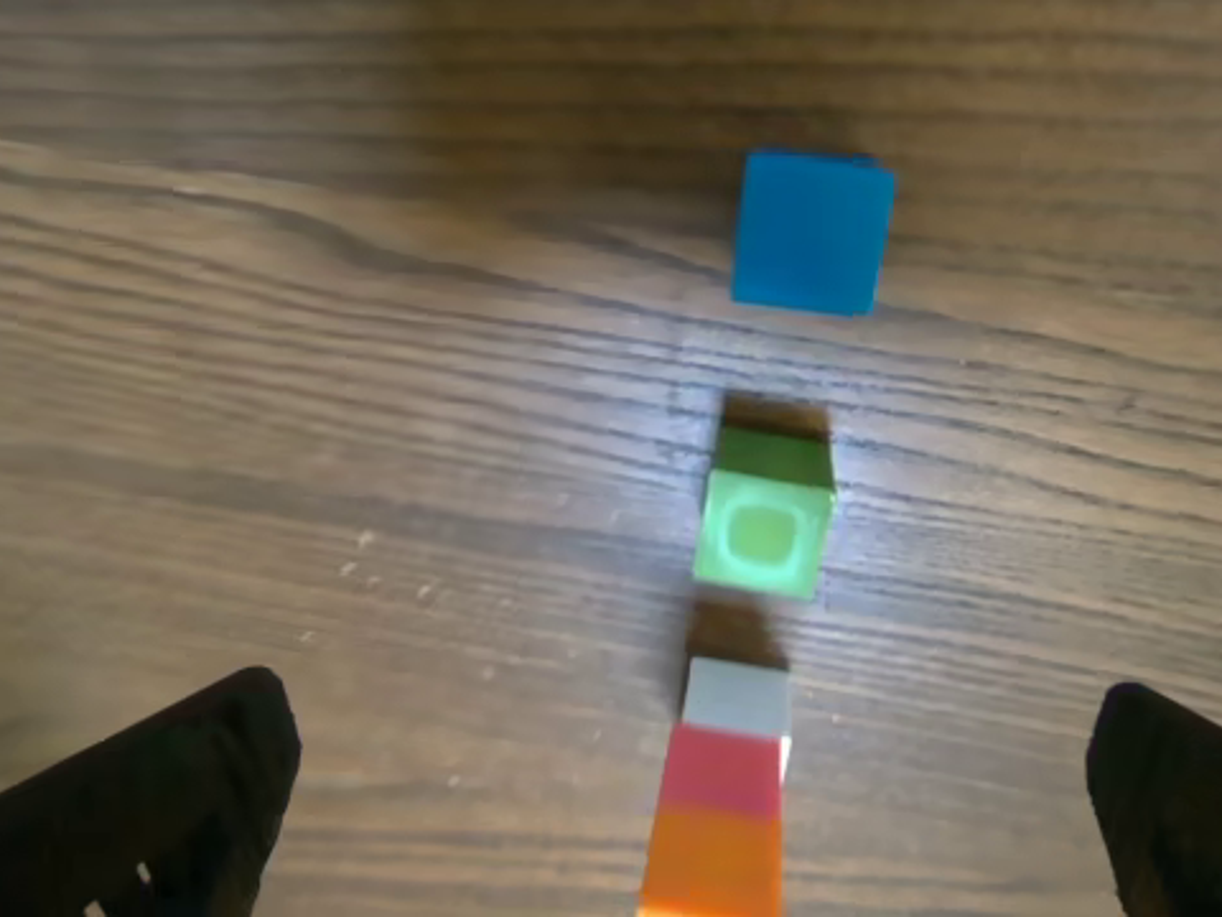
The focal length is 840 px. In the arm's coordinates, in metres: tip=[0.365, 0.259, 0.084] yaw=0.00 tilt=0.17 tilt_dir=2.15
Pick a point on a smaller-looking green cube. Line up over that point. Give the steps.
Smaller-looking green cube: pixel (772, 487)
Where the gripper would land: (728, 494)
Error right in the picture ~ 0.009 m
Error up in the picture ~ 0.002 m
Picture right, in the arm's axes = (cos(yaw), sin(yaw)) = (cos(0.00), sin(0.00)) = (1.000, 0.000)
Picture up, in the arm's axes = (-sin(yaw), cos(yaw)) = (0.000, 1.000)
Move = error right * picture right + error up * picture up = 0.009 * (1.000, 0.000) + 0.002 * (0.000, 1.000) = (0.009, 0.002) m
Target = tip + move = (0.365, 0.259) + (0.009, 0.002) = (0.374, 0.261) m
Length of the move = sqrt(0.009**2 + 0.002**2) = 0.009 m
Lined up to begin with (within 0.02 m)? 0.009 < 0.02, so yes
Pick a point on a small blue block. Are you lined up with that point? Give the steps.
Small blue block: pixel (818, 199)
Where the gripper would land: (728, 494)
Error right in the picture ~ 0.014 m
Error up in the picture ~ 0.057 m
Picture right, in the arm's axes = (cos(yaw), sin(yaw)) = (cos(0.00), sin(0.00)) = (1.000, 0.000)
Picture up, in the arm's axes = (-sin(yaw), cos(yaw)) = (0.000, 1.000)
Move = error right * picture right + error up * picture up = 0.014 * (1.000, 0.000) + 0.057 * (0.000, 1.000) = (0.014, 0.057) m
Target = tip + move = (0.365, 0.259) + (0.014, 0.057) = (0.379, 0.316) m
Length of the move = sqrt(0.014**2 + 0.057**2) = 0.059 m
Lined up (within 0.02 m)? 0.059 >= 0.02, so no
